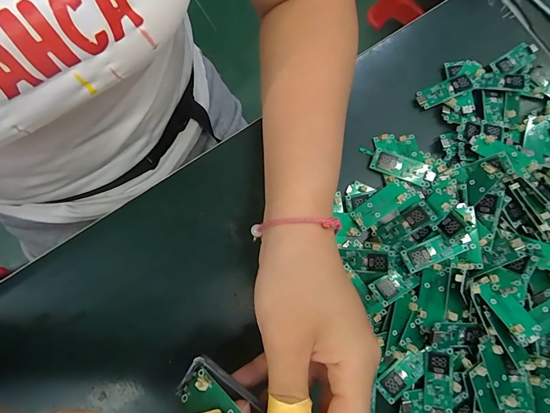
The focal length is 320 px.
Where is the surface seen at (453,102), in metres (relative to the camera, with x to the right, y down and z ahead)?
(0.157, -0.092, 0.283)

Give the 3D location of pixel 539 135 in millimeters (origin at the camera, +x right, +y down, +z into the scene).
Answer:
(230, -62, 281)

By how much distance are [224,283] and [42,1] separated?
20.0cm

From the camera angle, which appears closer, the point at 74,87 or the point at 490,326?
the point at 74,87

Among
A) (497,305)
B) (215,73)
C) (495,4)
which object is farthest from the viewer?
(215,73)

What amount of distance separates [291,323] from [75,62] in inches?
6.19

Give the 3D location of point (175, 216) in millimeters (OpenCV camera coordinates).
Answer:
(-82, 9, 264)

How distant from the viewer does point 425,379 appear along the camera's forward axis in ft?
0.785

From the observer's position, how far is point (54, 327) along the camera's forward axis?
9.46 inches

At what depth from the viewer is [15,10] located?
127mm

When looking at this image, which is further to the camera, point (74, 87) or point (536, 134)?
point (536, 134)

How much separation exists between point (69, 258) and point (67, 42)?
0.555 ft

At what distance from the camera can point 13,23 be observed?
12.9 centimetres

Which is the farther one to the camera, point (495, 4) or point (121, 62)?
point (495, 4)

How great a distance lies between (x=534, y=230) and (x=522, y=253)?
0.103 feet

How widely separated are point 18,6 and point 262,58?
16.8cm

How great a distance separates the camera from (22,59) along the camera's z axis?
13.7 cm

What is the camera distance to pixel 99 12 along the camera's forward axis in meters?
0.142

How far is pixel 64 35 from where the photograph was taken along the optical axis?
0.458ft

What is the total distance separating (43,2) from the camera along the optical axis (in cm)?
13.0

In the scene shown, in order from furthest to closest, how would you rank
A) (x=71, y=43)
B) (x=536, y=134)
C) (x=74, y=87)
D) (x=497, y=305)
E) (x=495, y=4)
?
(x=495, y=4), (x=536, y=134), (x=497, y=305), (x=74, y=87), (x=71, y=43)

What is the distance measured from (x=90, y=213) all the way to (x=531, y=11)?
1.601ft

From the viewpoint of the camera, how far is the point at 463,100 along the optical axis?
284mm
